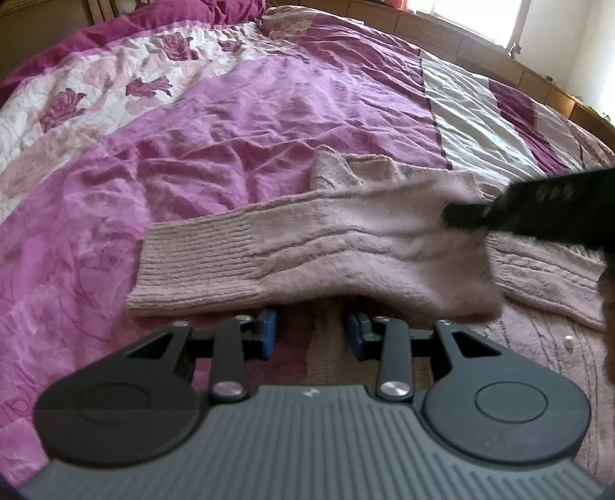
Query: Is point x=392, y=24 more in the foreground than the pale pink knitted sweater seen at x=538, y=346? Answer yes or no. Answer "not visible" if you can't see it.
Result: No
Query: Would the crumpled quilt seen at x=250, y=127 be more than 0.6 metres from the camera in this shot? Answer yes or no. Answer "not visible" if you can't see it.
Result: No
